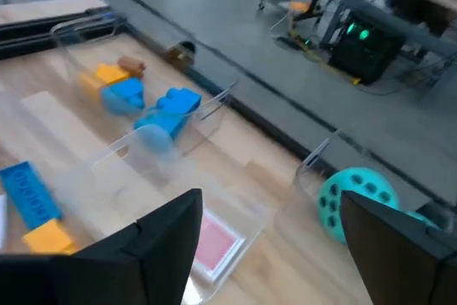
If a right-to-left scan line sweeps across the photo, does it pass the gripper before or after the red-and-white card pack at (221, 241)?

before

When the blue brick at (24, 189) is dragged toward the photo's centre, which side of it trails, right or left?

left

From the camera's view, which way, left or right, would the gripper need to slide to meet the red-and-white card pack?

left

